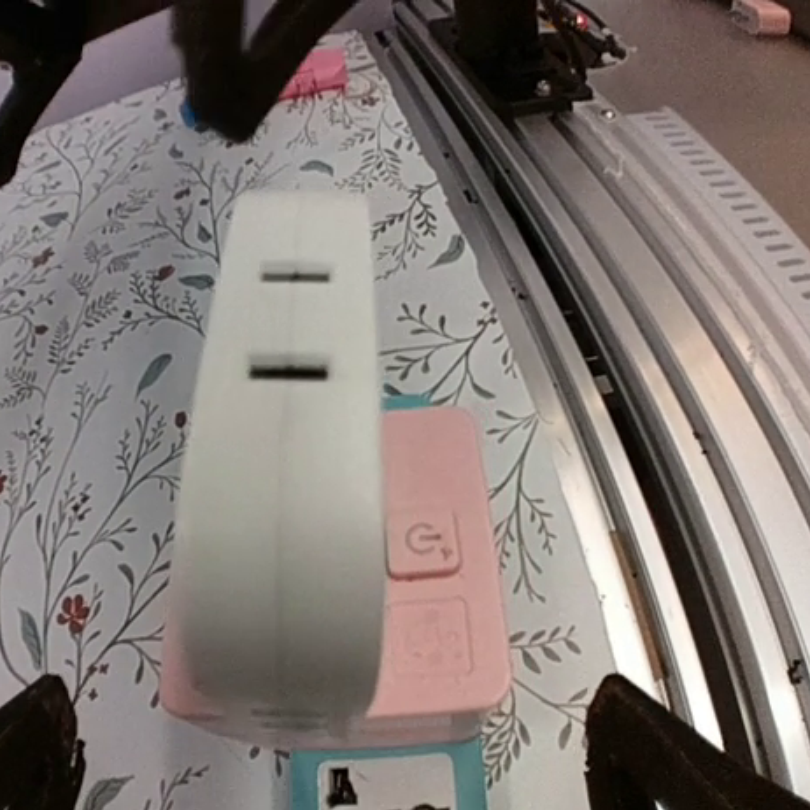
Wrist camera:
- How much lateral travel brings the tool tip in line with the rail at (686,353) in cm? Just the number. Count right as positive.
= +14.3
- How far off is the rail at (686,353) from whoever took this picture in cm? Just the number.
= 21.1
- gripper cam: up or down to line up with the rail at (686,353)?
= up
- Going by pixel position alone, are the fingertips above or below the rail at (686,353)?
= below
